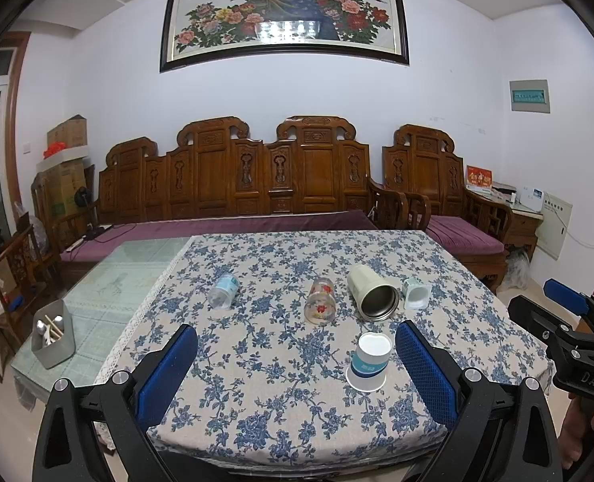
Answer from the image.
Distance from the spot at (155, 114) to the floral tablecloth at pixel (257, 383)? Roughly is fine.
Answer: 1876 mm
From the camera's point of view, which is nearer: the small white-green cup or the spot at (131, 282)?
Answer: The small white-green cup
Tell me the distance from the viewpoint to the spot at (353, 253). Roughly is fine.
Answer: 799 mm
